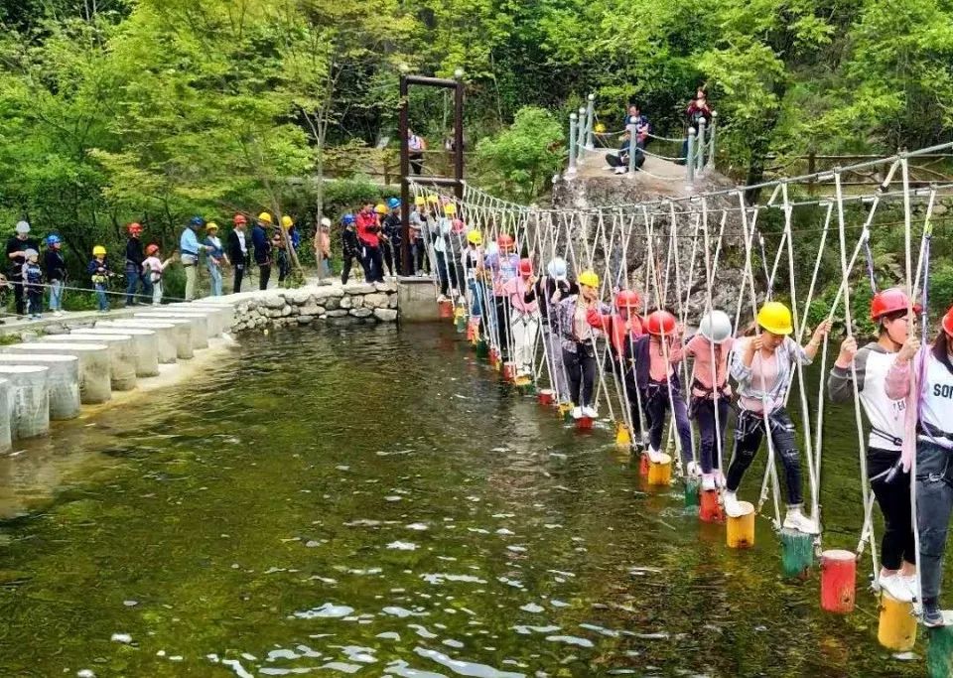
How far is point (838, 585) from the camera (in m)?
5.26
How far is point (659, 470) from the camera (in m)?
8.04
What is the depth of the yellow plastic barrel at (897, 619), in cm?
476.2
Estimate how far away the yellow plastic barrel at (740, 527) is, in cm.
642.2
